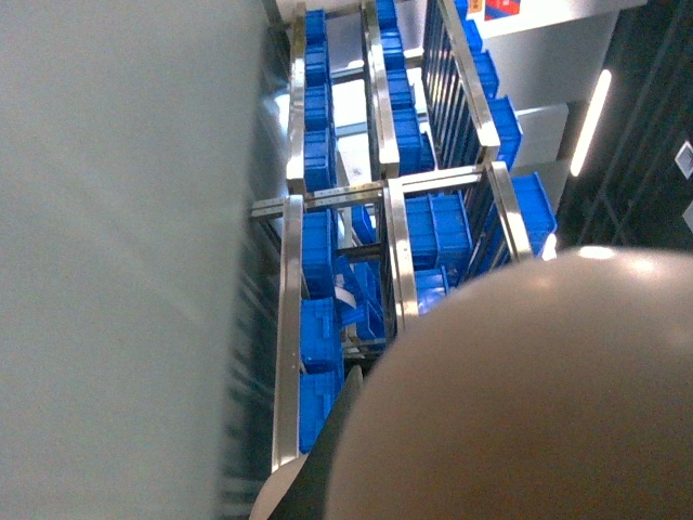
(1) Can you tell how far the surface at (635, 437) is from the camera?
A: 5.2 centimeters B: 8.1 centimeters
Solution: A
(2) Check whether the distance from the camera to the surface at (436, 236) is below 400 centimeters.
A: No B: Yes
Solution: B
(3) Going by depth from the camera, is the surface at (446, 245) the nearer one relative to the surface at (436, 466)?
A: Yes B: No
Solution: B
